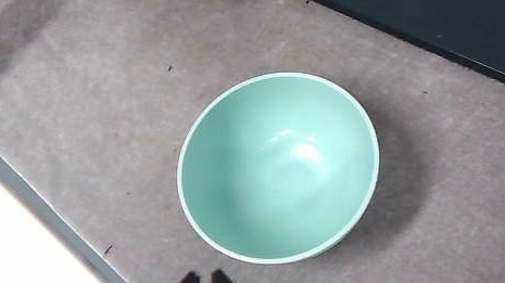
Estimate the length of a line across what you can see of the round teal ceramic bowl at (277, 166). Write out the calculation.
Real size ≈ 11.5 cm
Edges: (178, 168), (378, 168)
Size in pixels = 378 − 178 = 200 px
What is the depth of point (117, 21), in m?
0.45
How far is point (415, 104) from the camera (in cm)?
32.4
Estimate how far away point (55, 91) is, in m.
0.45
